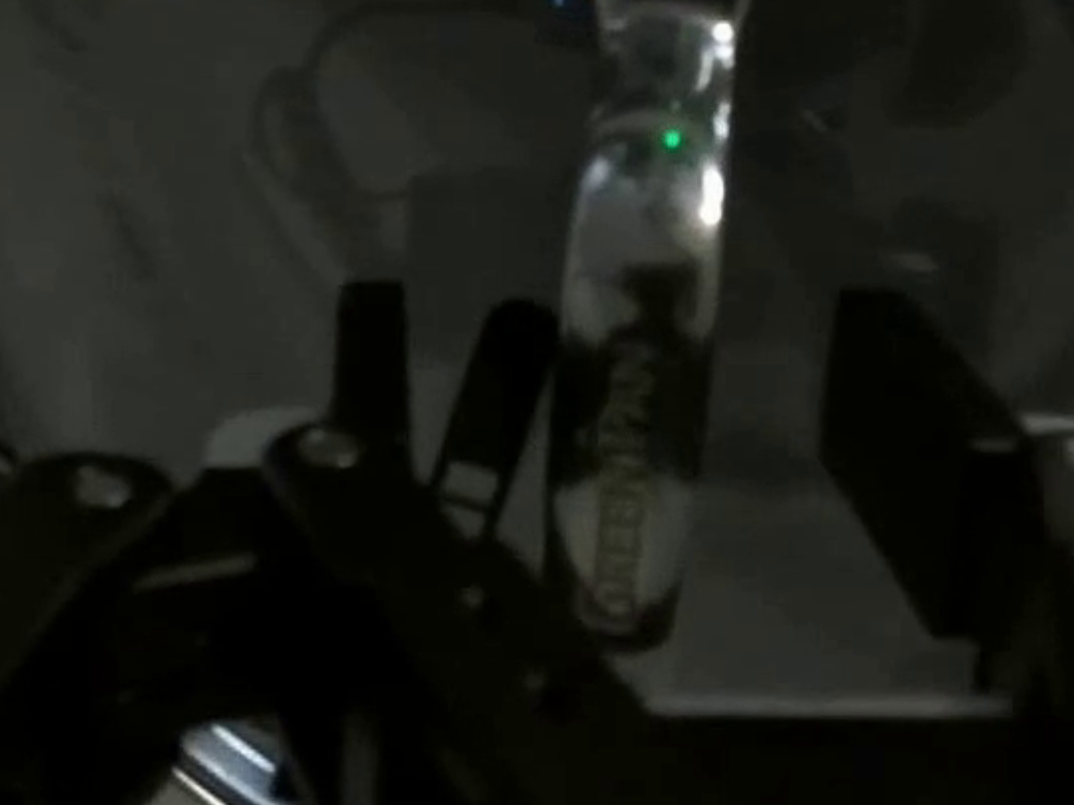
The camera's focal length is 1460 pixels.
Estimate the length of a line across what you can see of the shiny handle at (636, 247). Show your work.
Real size ≈ 1.5 cm
Endpoints: (569, 239), (720, 257)
Size in the image = √((720 - 569)² + (257 - 239)²) = 152 px
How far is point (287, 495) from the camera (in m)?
0.12
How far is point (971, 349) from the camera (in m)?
0.21
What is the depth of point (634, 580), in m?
0.15
